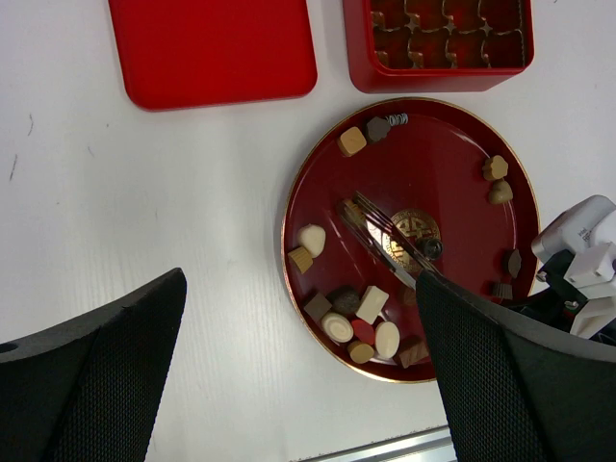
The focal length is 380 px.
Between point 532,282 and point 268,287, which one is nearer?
point 268,287

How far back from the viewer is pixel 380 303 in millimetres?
395

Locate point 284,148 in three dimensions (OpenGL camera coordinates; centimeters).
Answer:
(-2.5, 8.7, -38.8)

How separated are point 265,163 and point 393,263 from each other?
173 mm

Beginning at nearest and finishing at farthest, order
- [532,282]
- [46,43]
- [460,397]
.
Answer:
[460,397] < [46,43] < [532,282]

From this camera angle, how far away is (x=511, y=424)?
0.083m

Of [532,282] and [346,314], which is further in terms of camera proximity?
[532,282]

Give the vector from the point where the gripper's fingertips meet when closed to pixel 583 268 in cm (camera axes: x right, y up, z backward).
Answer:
(13.1, 0.2, -2.4)

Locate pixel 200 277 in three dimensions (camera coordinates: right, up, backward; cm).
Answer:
(-10.6, -4.4, -37.1)

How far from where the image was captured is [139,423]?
0.108 metres

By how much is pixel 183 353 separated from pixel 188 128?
0.220 meters

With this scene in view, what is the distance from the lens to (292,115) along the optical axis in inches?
15.32

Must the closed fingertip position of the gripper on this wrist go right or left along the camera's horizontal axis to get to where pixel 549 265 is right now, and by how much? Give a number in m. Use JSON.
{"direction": "right", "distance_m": 0.127}

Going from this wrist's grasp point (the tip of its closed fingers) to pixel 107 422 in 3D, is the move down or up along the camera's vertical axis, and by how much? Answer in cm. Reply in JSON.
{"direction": "down", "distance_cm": 2.8}

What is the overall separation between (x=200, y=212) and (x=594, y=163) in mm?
490

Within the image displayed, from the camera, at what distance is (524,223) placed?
1.444 feet

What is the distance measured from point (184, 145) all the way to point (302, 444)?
33.1 centimetres

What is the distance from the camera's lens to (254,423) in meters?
0.386

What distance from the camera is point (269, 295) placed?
38.8 centimetres

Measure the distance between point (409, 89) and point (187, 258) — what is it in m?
0.290

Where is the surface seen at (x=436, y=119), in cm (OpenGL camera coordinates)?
(14.3, 12.7, -42.1)

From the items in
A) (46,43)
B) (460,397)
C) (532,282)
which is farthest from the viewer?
(532,282)

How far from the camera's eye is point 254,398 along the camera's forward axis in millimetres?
386

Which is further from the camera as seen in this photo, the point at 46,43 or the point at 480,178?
the point at 480,178

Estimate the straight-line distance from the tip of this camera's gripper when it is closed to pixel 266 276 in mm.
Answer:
242

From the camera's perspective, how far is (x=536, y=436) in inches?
2.94

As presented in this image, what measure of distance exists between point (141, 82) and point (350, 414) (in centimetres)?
40.0
